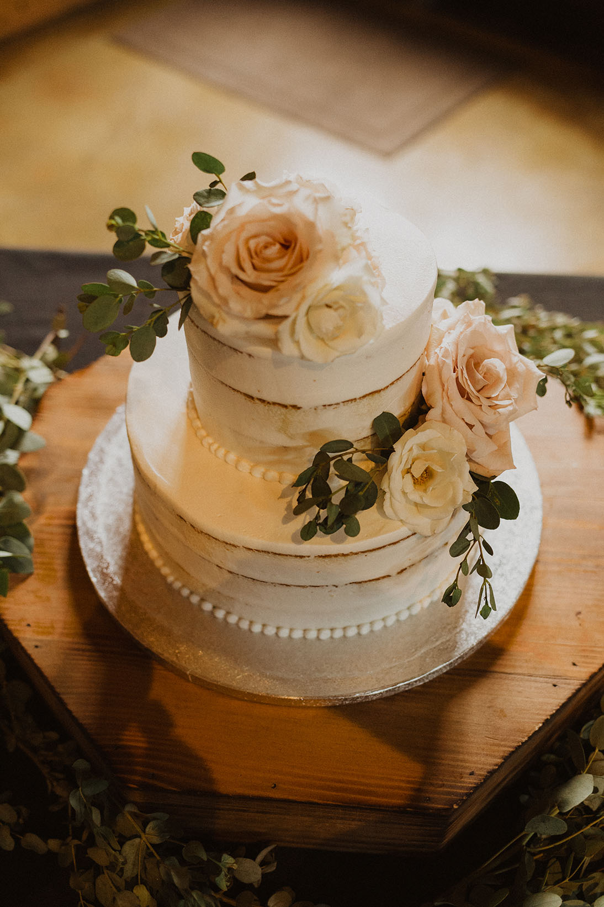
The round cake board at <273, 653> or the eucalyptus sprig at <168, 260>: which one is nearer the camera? the eucalyptus sprig
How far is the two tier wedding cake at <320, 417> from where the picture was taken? approx. 25.5 in
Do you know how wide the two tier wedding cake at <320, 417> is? approx. 9.7 in
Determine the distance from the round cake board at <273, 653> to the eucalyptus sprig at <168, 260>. approx. 11.0 in
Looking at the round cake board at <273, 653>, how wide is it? approx. 11.1 in
